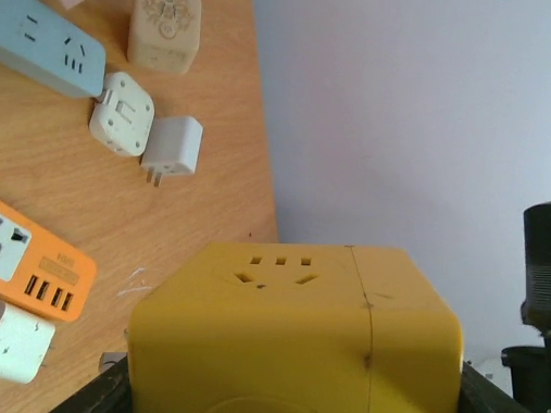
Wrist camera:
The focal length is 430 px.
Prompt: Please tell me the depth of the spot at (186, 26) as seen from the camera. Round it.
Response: 0.38 m

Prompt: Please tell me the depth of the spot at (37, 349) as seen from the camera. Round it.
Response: 0.28 m

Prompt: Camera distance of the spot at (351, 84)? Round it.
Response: 0.70 m

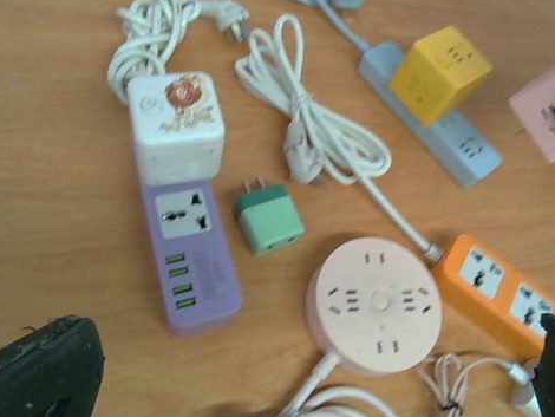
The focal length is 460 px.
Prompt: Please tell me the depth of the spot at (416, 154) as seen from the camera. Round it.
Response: 0.45 m

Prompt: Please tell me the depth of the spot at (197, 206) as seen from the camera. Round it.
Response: 0.34 m

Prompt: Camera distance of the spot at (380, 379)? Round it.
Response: 0.34 m

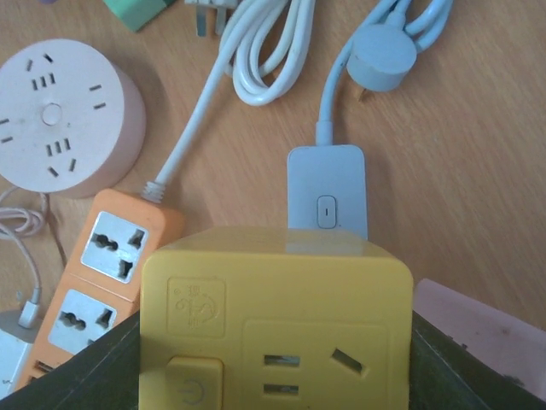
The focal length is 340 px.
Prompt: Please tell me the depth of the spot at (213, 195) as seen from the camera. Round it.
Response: 0.22 m

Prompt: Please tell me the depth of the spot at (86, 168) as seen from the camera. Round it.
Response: 0.20 m

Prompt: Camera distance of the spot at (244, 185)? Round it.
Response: 0.22 m

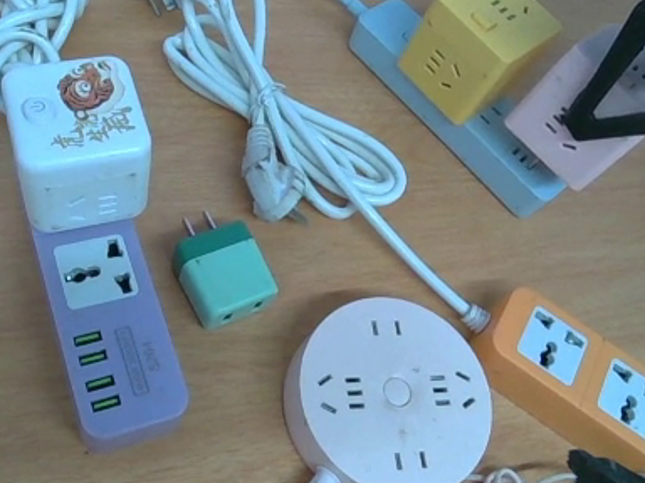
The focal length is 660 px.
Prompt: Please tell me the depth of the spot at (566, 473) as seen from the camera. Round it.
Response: 0.35 m

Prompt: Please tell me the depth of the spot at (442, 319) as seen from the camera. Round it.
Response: 0.35 m

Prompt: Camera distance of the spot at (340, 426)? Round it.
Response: 0.31 m

